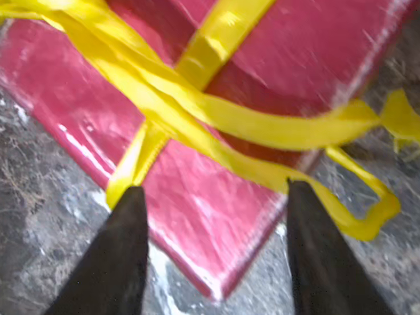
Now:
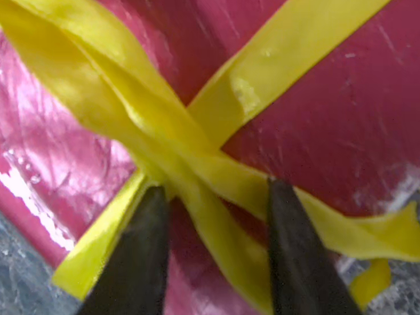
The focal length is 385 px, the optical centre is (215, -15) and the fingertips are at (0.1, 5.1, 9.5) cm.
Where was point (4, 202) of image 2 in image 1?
[72, 150]
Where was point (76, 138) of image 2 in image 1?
[113, 97]
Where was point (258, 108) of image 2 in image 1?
[226, 58]
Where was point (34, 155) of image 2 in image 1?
[88, 112]
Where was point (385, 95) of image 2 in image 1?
[311, 34]
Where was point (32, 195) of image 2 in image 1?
[89, 141]
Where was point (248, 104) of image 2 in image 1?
[218, 57]
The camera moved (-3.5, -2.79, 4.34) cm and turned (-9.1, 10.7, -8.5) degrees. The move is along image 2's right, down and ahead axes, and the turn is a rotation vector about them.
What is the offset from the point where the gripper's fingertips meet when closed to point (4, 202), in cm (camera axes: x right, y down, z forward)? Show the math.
Match in image 1: (72, 150)
Lens distortion: small
With the camera's turn undone = (72, 150) rotated by (9.1, -10.7, 8.5) degrees = (-27, 65)
Shift in y = 65 - 202 = -137 px
Pixels from centre = 65 - (-15) = 80 px
Depth = (focal length * move down - pixels from centre * move ahead) / shift = (385 * (-2.79) - 80 * 4.34) / (-137) = (-1074.15 - 347.2) / (-137) = -1421.35 / (-137) = 10.4 cm
Right of the camera ~ -5.7 cm
Down from the camera ~ 5.5 cm
Offset = (right, down, depth) - fingertips = (-5.7, 5.5, 10.4) - (0.1, 5.1, 9.5) = (-5.8, 0.4, 0.9) cm
Would closing now pinch that exact spot? no
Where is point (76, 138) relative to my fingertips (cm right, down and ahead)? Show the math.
Match in image 1: (113, 97)
Lens distortion: small
With the camera's turn undone = (113, 97) rotated by (9.1, -10.7, 8.5) degrees = (24, 17)
Shift in y = 17 - 138 = -121 px
Pixels from centre = 17 - (-15) = 32 px
Depth = (focal length * move down - pixels from centre * move ahead) / shift = (385 * (-2.79) - 32 * 4.34) / (-121) = (-1074.15 - 138.88) / (-121) = -1213.03 / (-121) = 10.0 cm
Right of the camera ~ -3.6 cm
Down from the camera ~ 3.7 cm
Offset = (right, down, depth) - fingertips = (-3.6, 3.7, 10.0) - (0.1, 5.1, 9.5) = (-3.7, -1.4, 0.5) cm
Would closing now pinch that exact spot? maybe
